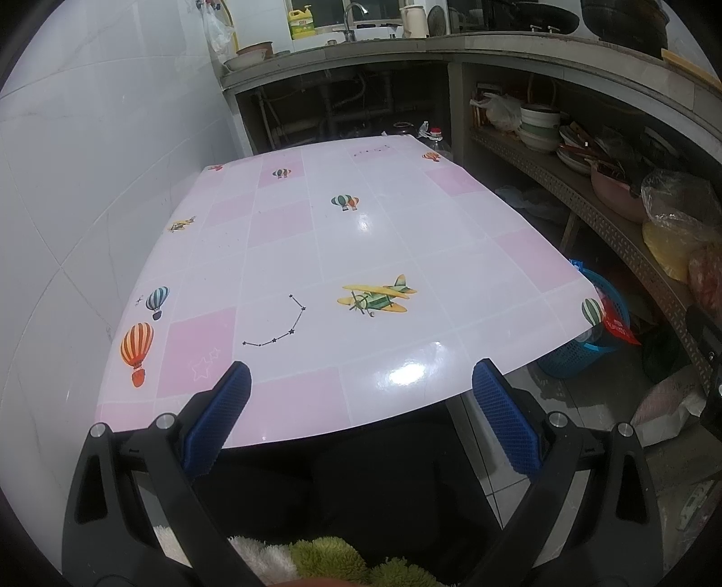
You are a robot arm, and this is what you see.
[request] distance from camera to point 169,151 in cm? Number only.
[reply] 52
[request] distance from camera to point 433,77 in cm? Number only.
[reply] 122
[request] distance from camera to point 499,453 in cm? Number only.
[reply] 50
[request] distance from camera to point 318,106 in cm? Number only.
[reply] 134
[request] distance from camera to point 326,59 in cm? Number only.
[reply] 88
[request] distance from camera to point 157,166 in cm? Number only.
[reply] 46
